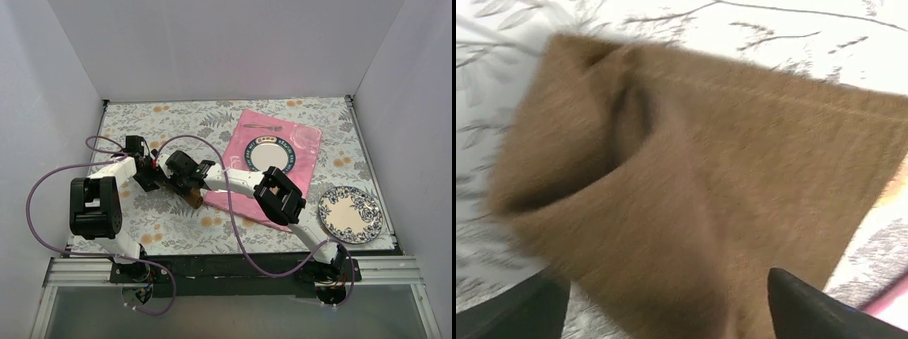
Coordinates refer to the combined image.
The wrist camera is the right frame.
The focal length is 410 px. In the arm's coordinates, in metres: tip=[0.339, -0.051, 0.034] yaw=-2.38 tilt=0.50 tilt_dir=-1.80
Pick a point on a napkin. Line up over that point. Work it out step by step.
Napkin: at (700, 183)
Where the gripper would land: (667, 275)
Error right in the picture ≈ 0.017 m
Error up in the picture ≈ 0.029 m
Picture right, in the arm's axes = (cos(yaw), sin(yaw)) = (cos(-2.38), sin(-2.38)) = (-0.724, -0.690)
Picture up, in the arm's axes = (-sin(yaw), cos(yaw)) = (0.690, -0.724)
Move = error right × picture right + error up × picture up = 0.017 × (-0.724, -0.690) + 0.029 × (0.690, -0.724) = (0.008, -0.033) m
Goal = tip + move = (0.339, -0.051) + (0.008, -0.033) = (0.347, -0.084) m
Length of the move = √(0.008² + (-0.033)²) = 0.034 m
Already lined up (within 0.02 m)? 0.034 ≥ 0.02, so no
